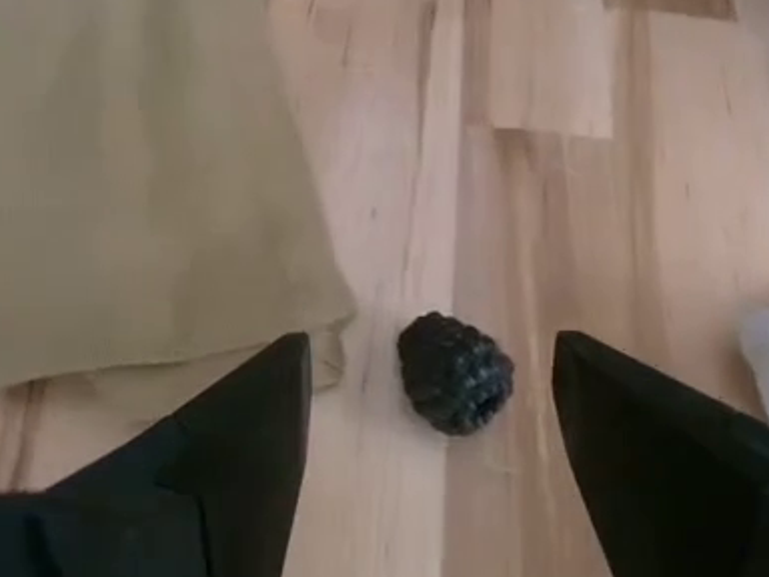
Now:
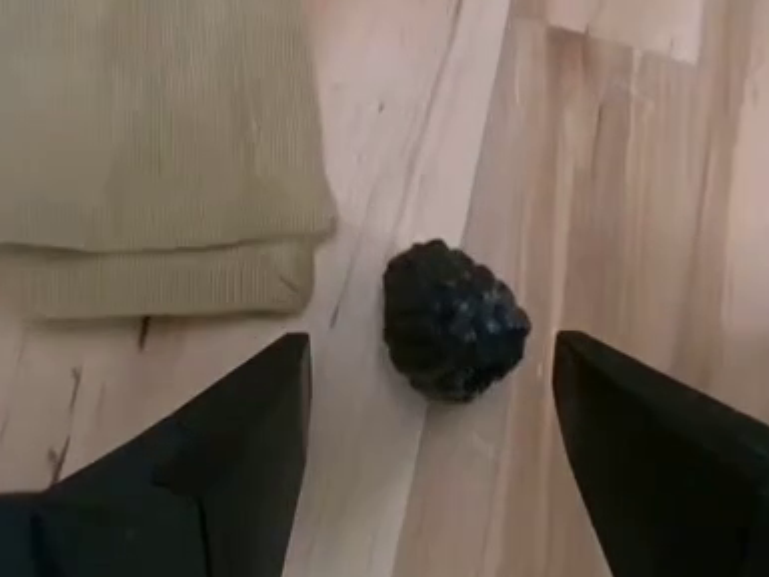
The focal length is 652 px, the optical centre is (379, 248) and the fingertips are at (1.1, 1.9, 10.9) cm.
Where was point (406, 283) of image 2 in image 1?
[415, 348]
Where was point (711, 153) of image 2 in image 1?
[636, 207]
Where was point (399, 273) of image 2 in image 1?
[409, 341]
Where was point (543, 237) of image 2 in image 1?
[516, 295]
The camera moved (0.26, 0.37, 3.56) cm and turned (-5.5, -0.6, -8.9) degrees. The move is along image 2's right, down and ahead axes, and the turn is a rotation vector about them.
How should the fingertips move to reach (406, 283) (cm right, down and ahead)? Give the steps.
Match in image 1: (415, 348)
Lens distortion: small
Corrected for the turn = (415, 348) rotated by (5.5, 0.6, 8.9) degrees = (410, 290)
Disparity in y = 290 − 283 = 7 px, too small to triangulate
Estimated depth ≈ 10.8 cm
Right of the camera = (x − centre x) × depth ÷ focal length = (406 − 379) × 10.8 ÷ 652 = 0.4 cm
Down from the camera = (y − centre y) × depth ÷ focal length = (283 − 248) × 10.8 ÷ 652 = 0.6 cm
From the fingertips = (right, down, depth) − fingertips = (0.4, 0.6, 10.8) − (1.1, 1.9, 10.9) = (-0.7, -1.3, -0.1) cm
Between the fingers? maybe
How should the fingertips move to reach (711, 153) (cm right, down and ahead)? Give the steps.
Match in image 1: (636, 207)
Lens distortion: small
Corrected for the turn = (636, 207) rotated by (5.5, 0.6, 8.9) degrees = (654, 185)
Disparity in x = 654 − 711 = -57 px
Pixels from centre = 654 − 379 = 275 px
Depth = (focal length × move right − pixels from centre × move ahead) ÷ disparity = (652 × 0.26 − 275 × 3.56) ÷ (-57) = (169.52 − 979) ÷ (-57) = -809.48 ÷ (-57) = 14.2 cm
Right of the camera = (x − centre x) × depth ÷ focal length = (711 − 379) × 14.2 ÷ 652 = 7.2 cm
Down from the camera = (y − centre y) × depth ÷ focal length = (153 − 248) × 14.2 ÷ 652 = -2.1 cm
From the fingertips = (right, down, depth) − fingertips = (7.2, -2.1, 14.2) − (1.1, 1.9, 10.9) = (6.1, -4.0, 3.3) cm
Between the fingers? no
